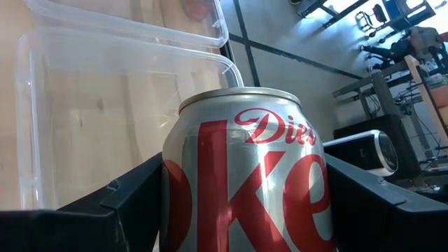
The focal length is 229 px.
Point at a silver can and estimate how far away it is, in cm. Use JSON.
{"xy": [246, 178], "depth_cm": 7.1}
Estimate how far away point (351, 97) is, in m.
3.048
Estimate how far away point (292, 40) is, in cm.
260.3
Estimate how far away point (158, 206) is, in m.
0.087
